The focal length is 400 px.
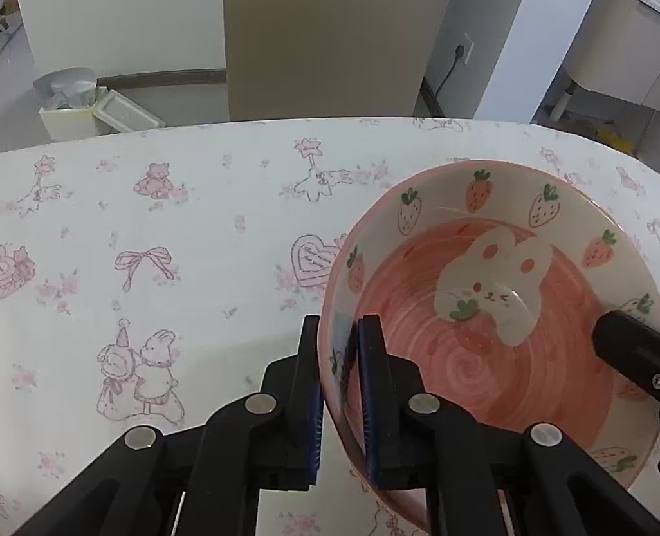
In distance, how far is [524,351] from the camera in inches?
5.89

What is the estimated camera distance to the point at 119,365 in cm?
16.1

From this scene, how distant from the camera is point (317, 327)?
0.107 m

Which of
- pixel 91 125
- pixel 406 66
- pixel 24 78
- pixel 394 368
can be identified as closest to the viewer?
pixel 394 368

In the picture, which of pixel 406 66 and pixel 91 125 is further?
pixel 91 125

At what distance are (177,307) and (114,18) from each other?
1.476 m

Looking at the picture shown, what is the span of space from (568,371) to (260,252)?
0.512 ft

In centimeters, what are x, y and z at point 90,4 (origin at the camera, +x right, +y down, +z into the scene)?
(-89.6, -92.4, 100.1)

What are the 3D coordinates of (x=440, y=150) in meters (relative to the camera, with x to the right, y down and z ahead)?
(0.078, -0.082, 0.261)

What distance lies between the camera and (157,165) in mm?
223

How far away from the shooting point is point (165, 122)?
1.258 meters

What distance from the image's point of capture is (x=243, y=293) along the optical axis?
189 mm

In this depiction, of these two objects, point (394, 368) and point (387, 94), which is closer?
point (394, 368)

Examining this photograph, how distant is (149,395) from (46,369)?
58 mm

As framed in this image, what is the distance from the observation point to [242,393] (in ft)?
0.538

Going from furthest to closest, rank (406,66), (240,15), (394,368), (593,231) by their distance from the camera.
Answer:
1. (406,66)
2. (240,15)
3. (593,231)
4. (394,368)

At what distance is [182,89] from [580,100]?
184.4 centimetres

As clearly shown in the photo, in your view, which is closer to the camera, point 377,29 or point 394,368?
point 394,368

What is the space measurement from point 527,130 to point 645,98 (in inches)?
54.45

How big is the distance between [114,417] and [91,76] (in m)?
1.298

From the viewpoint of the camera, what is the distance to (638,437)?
0.093 metres

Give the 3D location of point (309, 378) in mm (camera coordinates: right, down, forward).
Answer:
(-5, 26, 92)

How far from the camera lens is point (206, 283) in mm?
188
